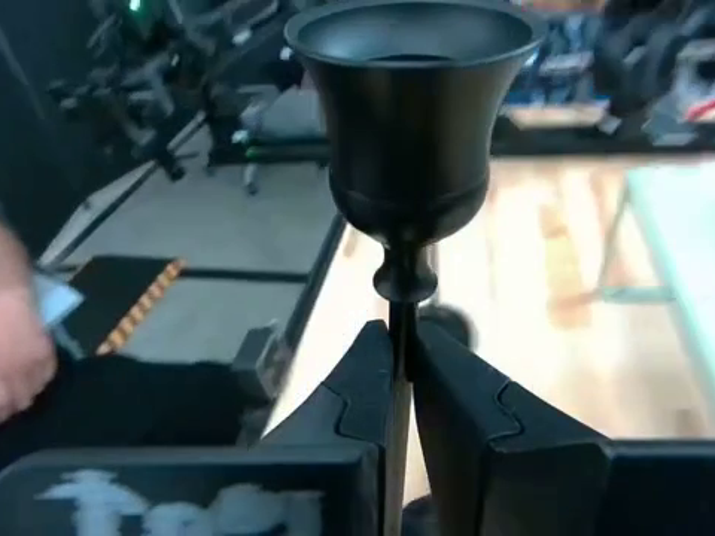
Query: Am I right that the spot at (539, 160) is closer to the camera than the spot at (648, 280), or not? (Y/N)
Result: N
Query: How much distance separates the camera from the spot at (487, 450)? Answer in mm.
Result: 61 millimetres
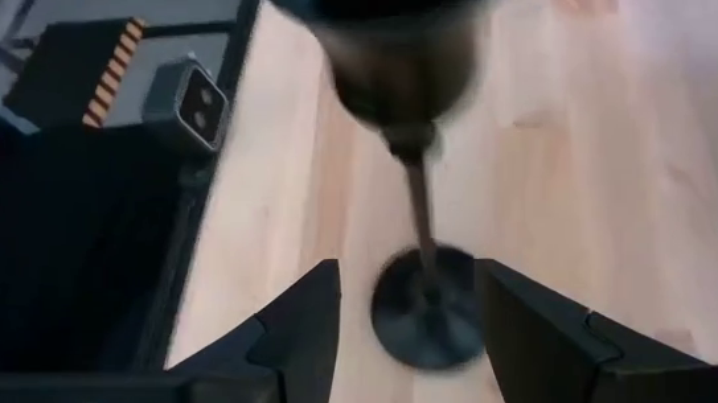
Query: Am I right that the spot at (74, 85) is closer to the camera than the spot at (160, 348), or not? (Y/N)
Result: N
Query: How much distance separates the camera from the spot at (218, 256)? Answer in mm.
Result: 272 millimetres
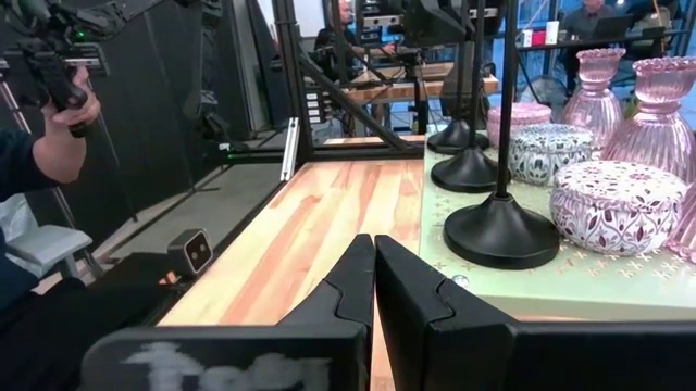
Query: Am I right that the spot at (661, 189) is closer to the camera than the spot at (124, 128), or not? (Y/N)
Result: Y
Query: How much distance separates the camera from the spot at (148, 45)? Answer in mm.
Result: 2769 millimetres
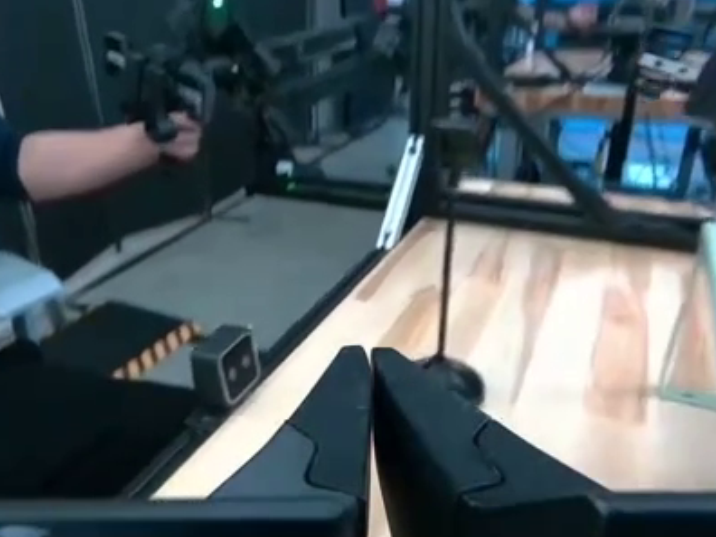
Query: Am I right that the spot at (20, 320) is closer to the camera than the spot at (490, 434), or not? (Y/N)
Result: N
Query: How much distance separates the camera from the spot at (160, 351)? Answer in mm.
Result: 2005 millimetres
